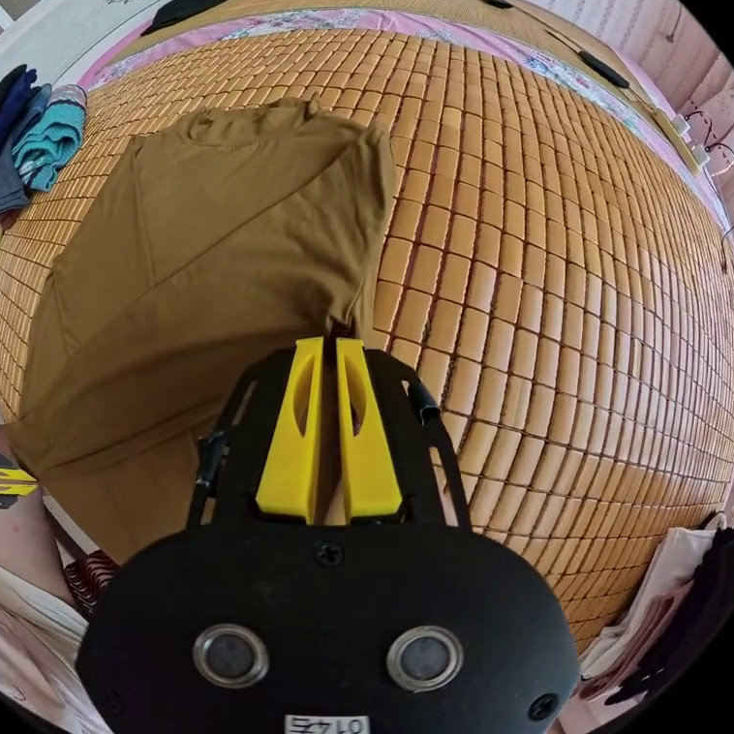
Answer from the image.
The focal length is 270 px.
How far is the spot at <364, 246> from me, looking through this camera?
0.188m
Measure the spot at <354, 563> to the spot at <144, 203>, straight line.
0.352m
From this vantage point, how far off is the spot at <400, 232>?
0.195m
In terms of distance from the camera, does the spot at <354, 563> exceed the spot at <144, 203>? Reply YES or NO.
NO
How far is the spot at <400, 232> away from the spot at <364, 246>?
0.033m
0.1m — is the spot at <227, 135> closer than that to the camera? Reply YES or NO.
NO
